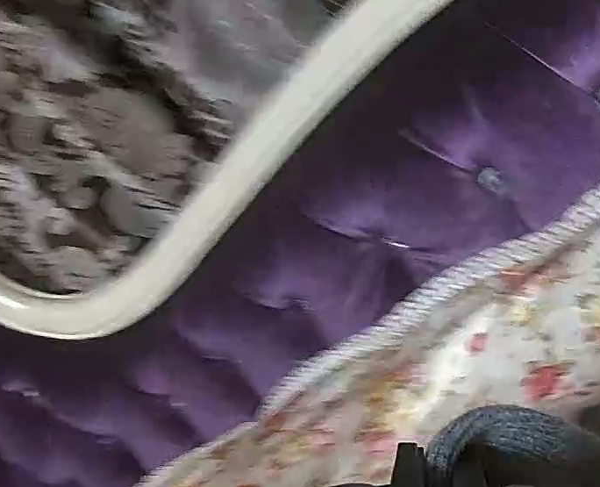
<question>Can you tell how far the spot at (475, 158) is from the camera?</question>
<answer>approx. 0.399 metres</answer>
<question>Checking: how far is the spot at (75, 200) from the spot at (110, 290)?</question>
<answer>approx. 0.093 metres</answer>
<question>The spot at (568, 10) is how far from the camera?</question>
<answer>approx. 0.347 metres</answer>
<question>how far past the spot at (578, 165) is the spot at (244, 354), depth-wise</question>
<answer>approx. 0.162 metres</answer>
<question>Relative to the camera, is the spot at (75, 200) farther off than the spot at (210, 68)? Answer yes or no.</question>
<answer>yes</answer>
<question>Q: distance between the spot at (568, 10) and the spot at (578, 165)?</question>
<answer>approx. 0.097 metres</answer>
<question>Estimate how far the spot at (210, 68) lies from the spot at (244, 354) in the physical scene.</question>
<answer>approx. 0.230 metres</answer>
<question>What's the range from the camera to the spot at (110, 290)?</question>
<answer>approx. 0.606 metres</answer>
